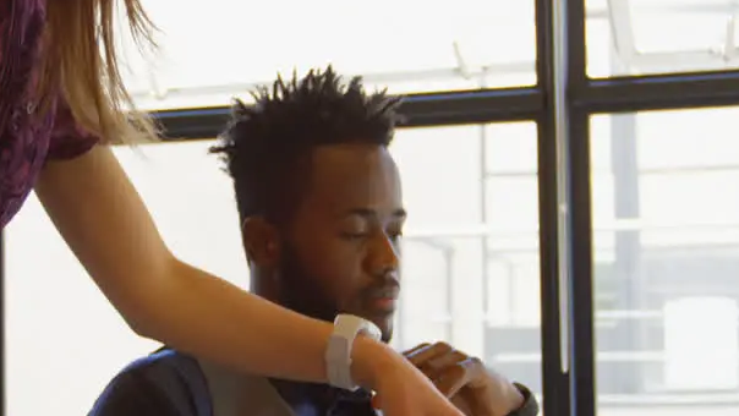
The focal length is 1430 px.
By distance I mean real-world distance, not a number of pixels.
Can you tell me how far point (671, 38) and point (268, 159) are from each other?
4.32 ft

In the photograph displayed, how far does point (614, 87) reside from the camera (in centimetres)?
298

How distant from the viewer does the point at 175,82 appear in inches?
129

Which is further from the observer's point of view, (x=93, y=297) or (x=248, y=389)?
(x=93, y=297)

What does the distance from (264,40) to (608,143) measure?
2.74 ft

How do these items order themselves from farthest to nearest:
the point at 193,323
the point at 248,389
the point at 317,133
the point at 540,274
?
the point at 540,274 → the point at 317,133 → the point at 248,389 → the point at 193,323

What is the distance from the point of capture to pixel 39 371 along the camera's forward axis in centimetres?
329

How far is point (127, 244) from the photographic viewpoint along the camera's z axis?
3.92 feet

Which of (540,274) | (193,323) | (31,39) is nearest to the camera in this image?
(31,39)

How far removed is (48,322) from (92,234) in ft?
7.14

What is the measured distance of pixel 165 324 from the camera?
1.21 meters

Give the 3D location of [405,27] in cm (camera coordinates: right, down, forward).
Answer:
(8, -40, 320)

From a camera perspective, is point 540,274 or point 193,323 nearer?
point 193,323

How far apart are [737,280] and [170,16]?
1.42 meters

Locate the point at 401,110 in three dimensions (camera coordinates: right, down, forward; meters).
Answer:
(0.07, -0.21, 3.09)

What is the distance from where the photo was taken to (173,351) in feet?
5.45

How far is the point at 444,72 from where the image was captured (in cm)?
312

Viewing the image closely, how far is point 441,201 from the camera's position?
3113 millimetres

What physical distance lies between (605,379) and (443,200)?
1.68 ft

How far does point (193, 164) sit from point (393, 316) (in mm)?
1455

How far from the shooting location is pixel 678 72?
9.73 feet

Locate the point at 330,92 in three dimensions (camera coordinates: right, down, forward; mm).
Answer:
(-57, -168, 2085)

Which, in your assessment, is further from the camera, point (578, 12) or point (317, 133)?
point (578, 12)
